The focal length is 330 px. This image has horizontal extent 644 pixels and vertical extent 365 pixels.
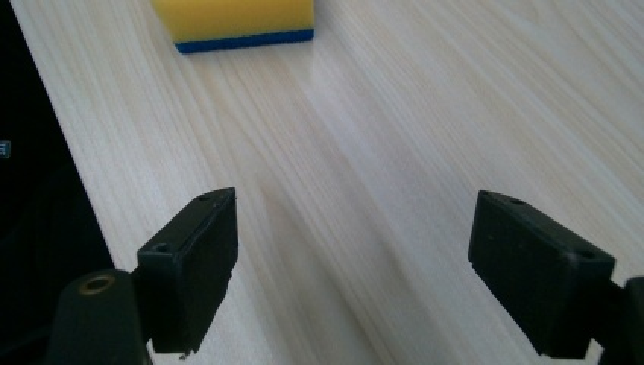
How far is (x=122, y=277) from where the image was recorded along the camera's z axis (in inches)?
2.43

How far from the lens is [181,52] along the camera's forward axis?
0.536 ft

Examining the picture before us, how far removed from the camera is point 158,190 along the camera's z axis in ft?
0.48

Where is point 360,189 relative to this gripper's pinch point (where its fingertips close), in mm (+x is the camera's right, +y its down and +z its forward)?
(9, -3, 34)

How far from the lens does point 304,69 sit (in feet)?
0.54

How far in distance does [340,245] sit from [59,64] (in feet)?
0.54

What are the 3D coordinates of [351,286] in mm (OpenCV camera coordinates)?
(12, 42, 134)

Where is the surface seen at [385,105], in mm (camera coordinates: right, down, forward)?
(31, -37, 159)

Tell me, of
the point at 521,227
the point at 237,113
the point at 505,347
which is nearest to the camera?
the point at 521,227

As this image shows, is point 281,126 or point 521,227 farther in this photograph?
point 281,126

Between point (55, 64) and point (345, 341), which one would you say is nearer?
point (345, 341)

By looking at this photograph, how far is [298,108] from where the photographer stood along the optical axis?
158 millimetres

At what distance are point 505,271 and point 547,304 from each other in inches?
0.54

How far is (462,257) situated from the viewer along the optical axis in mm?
138

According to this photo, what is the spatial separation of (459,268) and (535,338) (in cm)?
6.8

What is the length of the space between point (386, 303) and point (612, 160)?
0.409 feet

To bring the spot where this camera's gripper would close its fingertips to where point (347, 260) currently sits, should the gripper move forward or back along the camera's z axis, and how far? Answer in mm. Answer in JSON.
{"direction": "forward", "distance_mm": 25}

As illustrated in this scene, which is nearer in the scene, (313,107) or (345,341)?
(345,341)

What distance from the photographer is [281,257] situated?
0.14 m

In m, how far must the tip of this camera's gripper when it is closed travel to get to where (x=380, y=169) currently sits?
0.04

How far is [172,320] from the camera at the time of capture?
0.212ft

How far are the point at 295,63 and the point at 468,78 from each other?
87 mm

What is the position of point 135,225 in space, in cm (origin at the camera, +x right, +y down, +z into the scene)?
(-7.9, 1.9, 14.0)

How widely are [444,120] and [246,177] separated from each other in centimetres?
9.6

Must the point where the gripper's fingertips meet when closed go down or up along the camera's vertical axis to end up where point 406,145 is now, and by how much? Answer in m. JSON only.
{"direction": "up", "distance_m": 0.024}

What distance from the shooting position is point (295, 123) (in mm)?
156

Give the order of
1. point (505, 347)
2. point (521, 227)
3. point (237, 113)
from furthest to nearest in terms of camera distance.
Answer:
1. point (237, 113)
2. point (505, 347)
3. point (521, 227)
